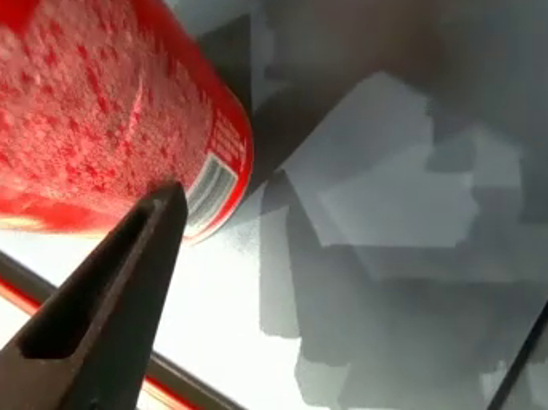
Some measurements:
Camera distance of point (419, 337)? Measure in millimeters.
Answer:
Approximately 172 mm.
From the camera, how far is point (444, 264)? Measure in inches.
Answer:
6.9 in, roughly.
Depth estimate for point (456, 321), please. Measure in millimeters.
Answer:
Looks like 171 mm.
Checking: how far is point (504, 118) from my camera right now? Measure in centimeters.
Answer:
Looks like 18.0 cm.
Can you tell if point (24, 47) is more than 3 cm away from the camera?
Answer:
yes
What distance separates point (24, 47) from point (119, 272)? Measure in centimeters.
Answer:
4.1 cm
